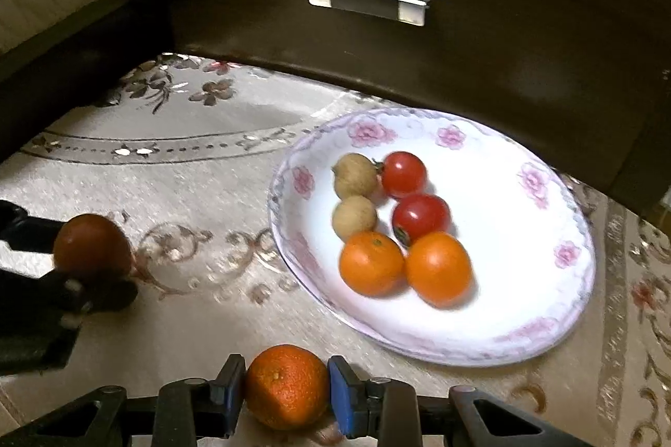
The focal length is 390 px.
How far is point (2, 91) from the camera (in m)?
0.259
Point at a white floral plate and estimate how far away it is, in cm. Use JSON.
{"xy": [522, 332], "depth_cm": 15.2}
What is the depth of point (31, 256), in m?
0.216
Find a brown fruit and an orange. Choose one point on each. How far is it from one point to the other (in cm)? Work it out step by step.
Brown fruit: pixel (92, 246), depth ~ 15.8 cm
Orange: pixel (287, 386), depth ~ 12.3 cm
Difference across the image ~ 10.1 cm
Depth difference = 15.8 - 12.3 = 3.5 cm
Distance = sqrt(difference across the image**2 + depth difference**2) = sqrt(10.1**2 + 3.5**2) = 10.7 cm
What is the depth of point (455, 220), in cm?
21.3
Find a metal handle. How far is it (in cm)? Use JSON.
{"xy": [369, 2], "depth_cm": 21.8}
